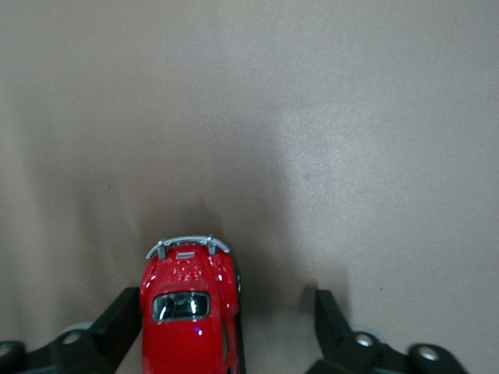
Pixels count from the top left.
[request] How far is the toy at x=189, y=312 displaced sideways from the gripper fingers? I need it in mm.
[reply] 14 mm left
